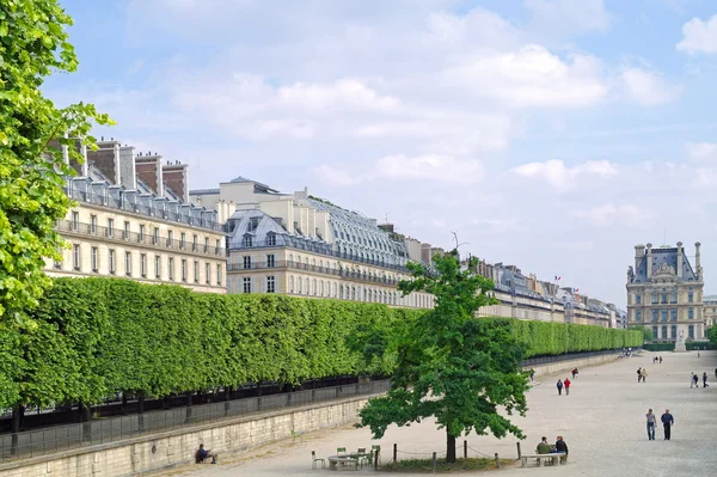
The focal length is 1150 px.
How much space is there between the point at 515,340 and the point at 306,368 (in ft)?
62.0

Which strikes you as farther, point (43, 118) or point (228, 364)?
point (228, 364)

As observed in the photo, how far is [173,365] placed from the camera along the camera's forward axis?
42688 millimetres

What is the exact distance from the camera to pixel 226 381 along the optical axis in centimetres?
4703

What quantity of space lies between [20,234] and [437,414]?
2254 cm

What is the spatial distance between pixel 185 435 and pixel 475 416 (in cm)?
1113

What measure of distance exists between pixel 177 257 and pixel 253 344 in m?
28.3

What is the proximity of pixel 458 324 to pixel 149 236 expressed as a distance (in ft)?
128

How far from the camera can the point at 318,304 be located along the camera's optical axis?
58.4 metres

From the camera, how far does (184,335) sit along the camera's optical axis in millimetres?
43969

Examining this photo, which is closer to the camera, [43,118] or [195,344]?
[43,118]

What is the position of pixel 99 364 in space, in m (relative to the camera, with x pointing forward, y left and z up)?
(37.84, 8.50, -4.12)

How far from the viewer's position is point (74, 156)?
18.7 m

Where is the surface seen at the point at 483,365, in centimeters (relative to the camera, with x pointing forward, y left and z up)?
(3694, -400, -406)

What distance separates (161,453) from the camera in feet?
130

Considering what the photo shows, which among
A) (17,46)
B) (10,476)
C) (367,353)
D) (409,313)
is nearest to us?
(17,46)

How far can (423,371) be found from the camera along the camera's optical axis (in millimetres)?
37688

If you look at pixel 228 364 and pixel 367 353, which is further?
pixel 228 364

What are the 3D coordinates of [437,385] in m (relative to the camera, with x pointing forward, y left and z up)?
(36.72, -2.53, -4.69)

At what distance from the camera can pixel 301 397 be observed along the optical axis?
5478cm

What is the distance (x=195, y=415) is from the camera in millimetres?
43594

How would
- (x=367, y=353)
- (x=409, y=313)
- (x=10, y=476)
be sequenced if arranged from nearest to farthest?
(x=10, y=476) → (x=367, y=353) → (x=409, y=313)

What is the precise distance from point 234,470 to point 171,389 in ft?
15.8
